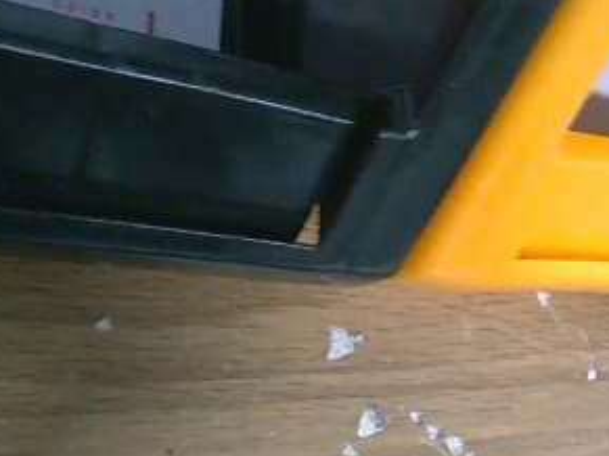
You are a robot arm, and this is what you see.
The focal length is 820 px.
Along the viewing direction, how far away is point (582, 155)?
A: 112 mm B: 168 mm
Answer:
A
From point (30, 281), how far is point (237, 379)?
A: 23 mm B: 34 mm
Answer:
B
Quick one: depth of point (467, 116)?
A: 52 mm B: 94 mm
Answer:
B
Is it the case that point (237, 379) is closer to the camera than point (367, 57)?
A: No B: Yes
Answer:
A
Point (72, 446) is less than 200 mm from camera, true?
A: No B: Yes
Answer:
B
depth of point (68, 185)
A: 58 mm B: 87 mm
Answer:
B
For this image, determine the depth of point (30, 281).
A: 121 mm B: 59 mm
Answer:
A
